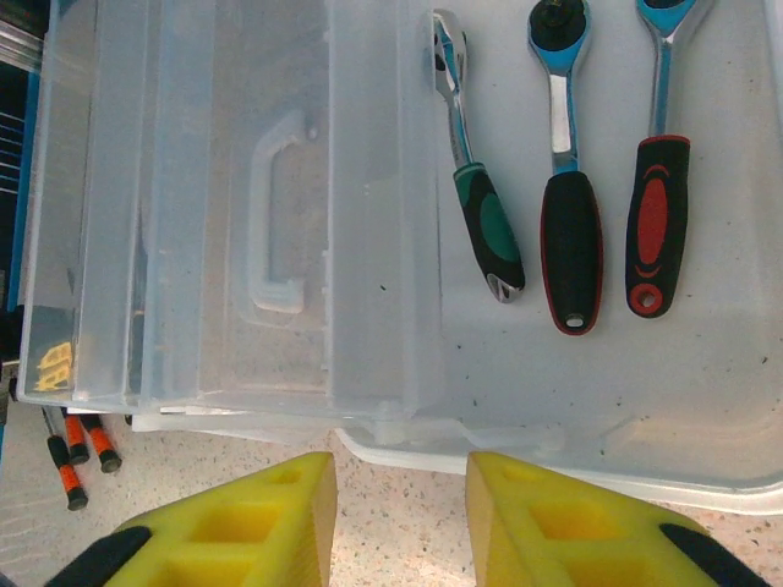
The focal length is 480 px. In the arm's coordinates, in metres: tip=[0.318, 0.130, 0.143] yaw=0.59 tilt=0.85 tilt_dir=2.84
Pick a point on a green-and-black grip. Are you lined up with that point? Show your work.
Green-and-black grip: pixel (493, 241)
Going straight down, the gripper lands at: (583, 423)
Offset right in the picture: about -0.028 m
Offset up in the picture: about 0.079 m
Picture right, in the arm's axes = (cos(yaw), sin(yaw)) = (cos(0.59), sin(0.59)) = (0.831, 0.556)
Picture up, in the arm's axes = (-sin(yaw), cos(yaw)) = (-0.556, 0.831)
Move = offset right * picture right + offset up * picture up = -0.028 * (0.831, 0.556) + 0.079 * (-0.556, 0.831) = (-0.067, 0.050) m
Goal = tip + move = (0.318, 0.130) + (-0.067, 0.050) = (0.251, 0.180) m
Distance to move = sqrt((-0.067)^2 + 0.050^2) = 0.084 m
Lined up (within 0.02 m)? 0.084 >= 0.02, so no
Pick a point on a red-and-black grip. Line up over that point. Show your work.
Red-and-black grip: pixel (658, 202)
Going straight down, the gripper lands at: (583, 423)
Offset right in the picture: about 0.038 m
Offset up in the picture: about 0.082 m
Picture right, in the arm's axes = (cos(yaw), sin(yaw)) = (cos(0.59), sin(0.59)) = (0.831, 0.556)
Picture up, in the arm's axes = (-sin(yaw), cos(yaw)) = (-0.556, 0.831)
Move = offset right * picture right + offset up * picture up = 0.038 * (0.831, 0.556) + 0.082 * (-0.556, 0.831) = (-0.014, 0.089) m
Goal = tip + move = (0.318, 0.130) + (-0.014, 0.089) = (0.304, 0.219) m
Distance to move = sqrt((-0.014)^2 + 0.089^2) = 0.090 m
Lined up to begin with (within 0.02 m)? 0.090 >= 0.02, so no
